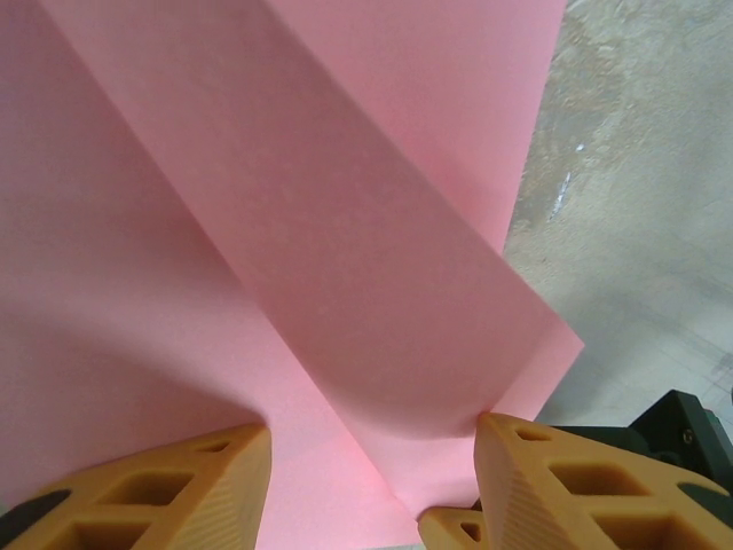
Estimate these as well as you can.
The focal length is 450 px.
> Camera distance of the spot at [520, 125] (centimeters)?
8.7 cm
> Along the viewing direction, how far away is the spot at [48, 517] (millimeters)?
59 mm
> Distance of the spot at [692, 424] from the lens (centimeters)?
14.4 cm
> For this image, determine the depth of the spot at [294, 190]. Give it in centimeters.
6.5 cm
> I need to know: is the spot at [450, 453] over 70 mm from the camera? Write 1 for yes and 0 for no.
1
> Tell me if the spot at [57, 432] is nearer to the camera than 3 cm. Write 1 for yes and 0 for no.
0
